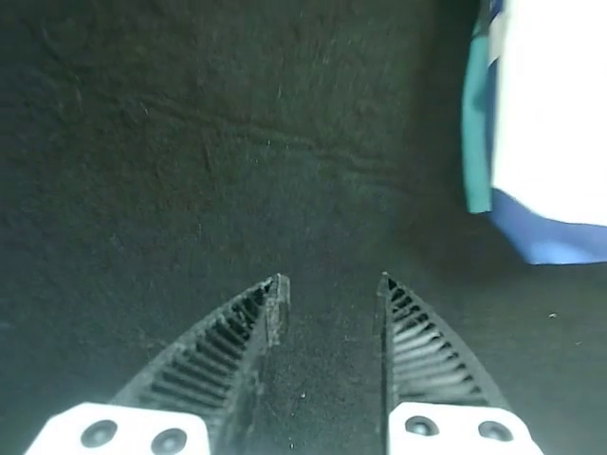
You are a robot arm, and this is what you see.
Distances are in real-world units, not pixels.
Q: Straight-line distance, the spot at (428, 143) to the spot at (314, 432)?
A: About 16.6 cm.
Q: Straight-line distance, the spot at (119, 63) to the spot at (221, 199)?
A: About 8.7 cm.
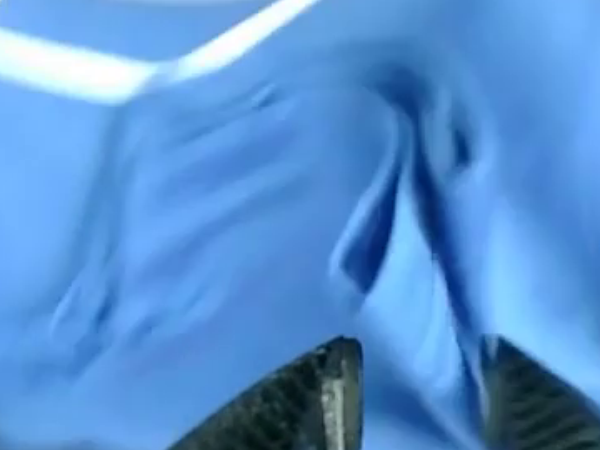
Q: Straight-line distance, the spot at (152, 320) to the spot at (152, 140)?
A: About 3.8 cm.
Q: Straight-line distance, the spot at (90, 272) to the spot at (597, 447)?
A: About 10.9 cm.
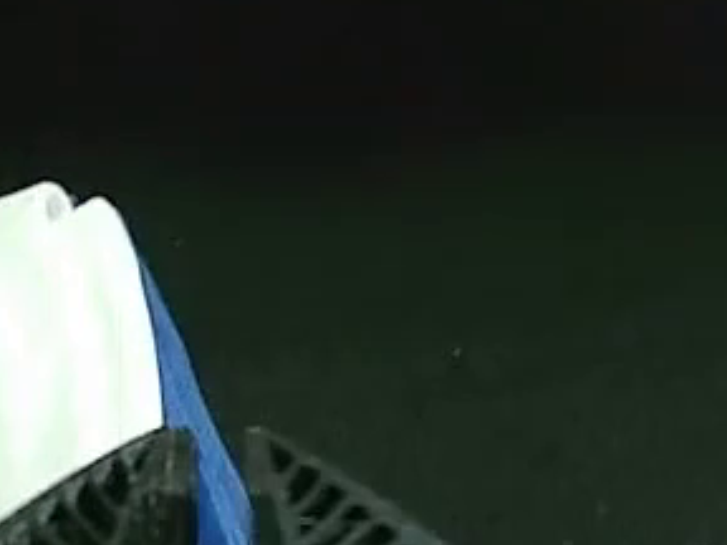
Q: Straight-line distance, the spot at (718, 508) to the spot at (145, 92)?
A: About 18.6 cm.
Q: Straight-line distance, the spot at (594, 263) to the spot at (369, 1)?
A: About 10.1 cm.
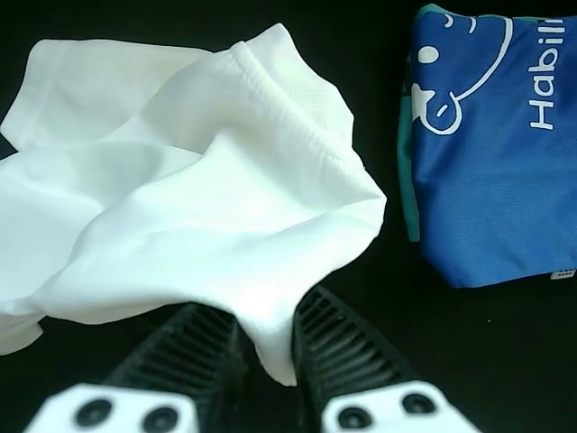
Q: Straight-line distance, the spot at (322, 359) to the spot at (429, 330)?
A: About 20.4 cm.
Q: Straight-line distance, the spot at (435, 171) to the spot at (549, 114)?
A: About 8.5 cm.
